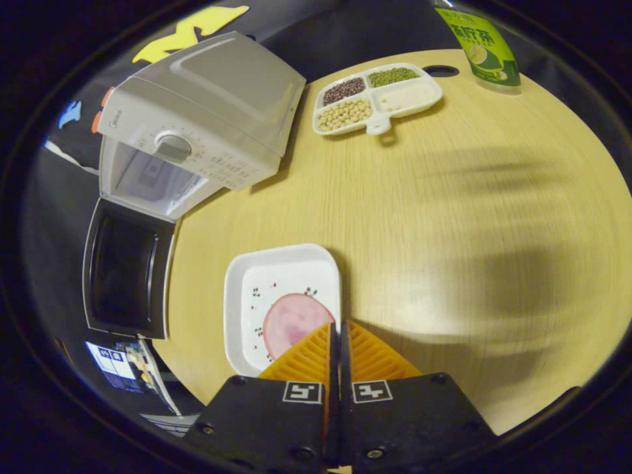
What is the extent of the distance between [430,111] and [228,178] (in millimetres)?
237

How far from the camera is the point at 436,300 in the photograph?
0.111 m

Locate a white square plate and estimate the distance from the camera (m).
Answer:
(284, 276), 0.189 m

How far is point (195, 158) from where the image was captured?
18.2cm

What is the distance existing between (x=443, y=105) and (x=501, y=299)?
200 millimetres

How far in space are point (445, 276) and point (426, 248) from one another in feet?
0.081

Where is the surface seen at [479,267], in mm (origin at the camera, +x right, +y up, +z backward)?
(100, -21, -99)

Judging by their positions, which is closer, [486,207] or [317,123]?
[486,207]

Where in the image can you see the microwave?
[204,99]

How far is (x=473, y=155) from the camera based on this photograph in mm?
116

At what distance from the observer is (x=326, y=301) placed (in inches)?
6.12

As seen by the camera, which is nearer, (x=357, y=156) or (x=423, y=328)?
(x=423, y=328)

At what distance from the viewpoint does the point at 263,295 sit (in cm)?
19.7

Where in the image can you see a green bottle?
(480, 46)

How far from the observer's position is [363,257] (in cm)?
15.0

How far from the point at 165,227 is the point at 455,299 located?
586 mm

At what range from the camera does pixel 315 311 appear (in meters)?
0.155

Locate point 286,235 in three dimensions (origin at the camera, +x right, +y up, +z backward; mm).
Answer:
(-29, 2, -207)

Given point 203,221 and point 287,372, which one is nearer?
point 287,372

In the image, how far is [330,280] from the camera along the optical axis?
0.527ft
